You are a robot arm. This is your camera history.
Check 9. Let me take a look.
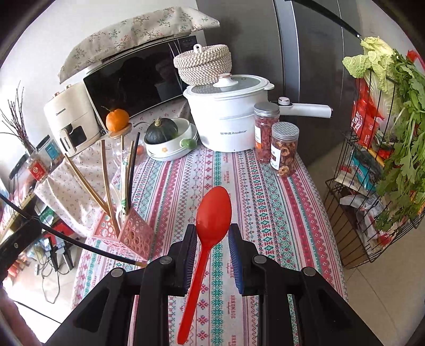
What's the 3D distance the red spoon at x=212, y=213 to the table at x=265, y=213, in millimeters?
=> 222
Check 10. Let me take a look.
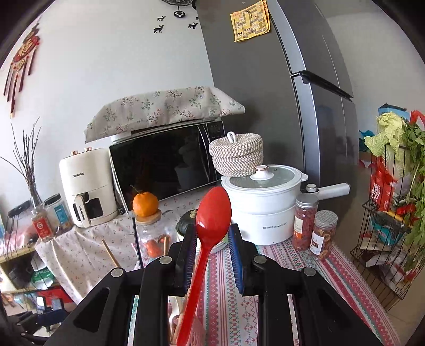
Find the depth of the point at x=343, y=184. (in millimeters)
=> 427
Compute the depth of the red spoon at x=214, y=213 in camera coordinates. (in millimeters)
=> 121
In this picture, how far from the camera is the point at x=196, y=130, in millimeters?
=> 587
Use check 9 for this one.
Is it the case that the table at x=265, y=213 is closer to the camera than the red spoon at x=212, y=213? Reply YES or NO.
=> NO
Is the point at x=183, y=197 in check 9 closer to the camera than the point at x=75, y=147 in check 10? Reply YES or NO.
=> YES
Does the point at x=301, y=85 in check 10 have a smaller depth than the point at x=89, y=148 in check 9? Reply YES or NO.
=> YES
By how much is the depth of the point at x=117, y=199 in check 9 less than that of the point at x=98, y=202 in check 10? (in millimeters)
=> 264
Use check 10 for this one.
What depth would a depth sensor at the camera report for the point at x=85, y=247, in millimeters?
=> 482
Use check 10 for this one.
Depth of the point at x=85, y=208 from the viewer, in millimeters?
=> 439
